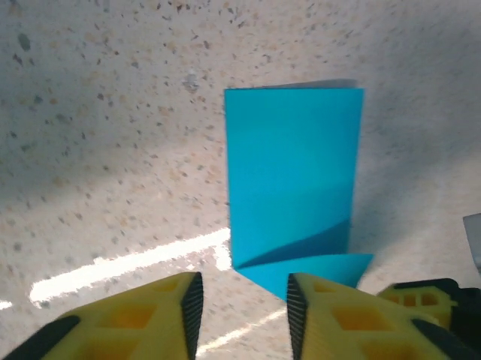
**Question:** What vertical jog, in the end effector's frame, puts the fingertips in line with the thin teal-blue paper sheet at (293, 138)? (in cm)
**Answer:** up by 1.5 cm

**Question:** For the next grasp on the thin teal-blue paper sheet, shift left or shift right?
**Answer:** right

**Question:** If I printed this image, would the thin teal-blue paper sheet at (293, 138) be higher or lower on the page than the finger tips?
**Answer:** higher

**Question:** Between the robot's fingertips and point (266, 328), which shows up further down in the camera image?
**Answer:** point (266, 328)

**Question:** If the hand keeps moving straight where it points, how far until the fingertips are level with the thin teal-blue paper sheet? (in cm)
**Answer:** 10.2 cm

